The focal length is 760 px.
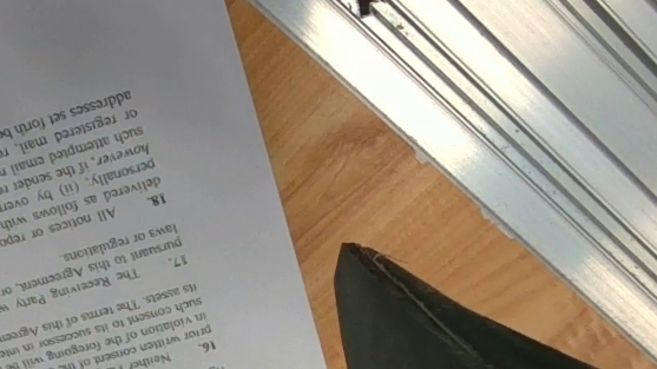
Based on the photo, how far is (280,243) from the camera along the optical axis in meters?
0.186

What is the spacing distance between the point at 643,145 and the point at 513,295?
47mm

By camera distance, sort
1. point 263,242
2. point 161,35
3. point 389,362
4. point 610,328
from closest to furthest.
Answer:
point 389,362 < point 161,35 < point 263,242 < point 610,328

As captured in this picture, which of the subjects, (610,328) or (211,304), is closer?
(211,304)

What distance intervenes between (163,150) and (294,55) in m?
0.036

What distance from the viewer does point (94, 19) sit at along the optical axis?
0.157 meters

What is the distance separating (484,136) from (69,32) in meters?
0.098

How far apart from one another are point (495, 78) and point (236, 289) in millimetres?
78

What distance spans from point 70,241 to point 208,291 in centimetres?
3.6

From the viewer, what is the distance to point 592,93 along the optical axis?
192 mm

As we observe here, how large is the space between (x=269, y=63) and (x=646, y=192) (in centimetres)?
9.9

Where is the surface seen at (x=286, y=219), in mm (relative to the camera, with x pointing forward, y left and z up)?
(184, 11, -8)

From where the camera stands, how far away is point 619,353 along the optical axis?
218 mm

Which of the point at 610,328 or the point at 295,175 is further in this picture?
the point at 610,328

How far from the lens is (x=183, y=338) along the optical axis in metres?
0.191

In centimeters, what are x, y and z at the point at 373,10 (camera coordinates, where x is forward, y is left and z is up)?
(17.1, -0.9, 3.8)

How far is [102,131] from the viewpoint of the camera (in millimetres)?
166

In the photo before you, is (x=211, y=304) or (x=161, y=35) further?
(x=211, y=304)

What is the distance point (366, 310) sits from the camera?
0.131 m

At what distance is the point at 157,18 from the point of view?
0.523 feet

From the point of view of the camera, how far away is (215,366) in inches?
7.73

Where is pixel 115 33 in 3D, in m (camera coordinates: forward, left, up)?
(0.159, 0.046, 0.033)

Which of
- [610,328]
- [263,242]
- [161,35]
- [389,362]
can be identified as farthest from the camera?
[610,328]
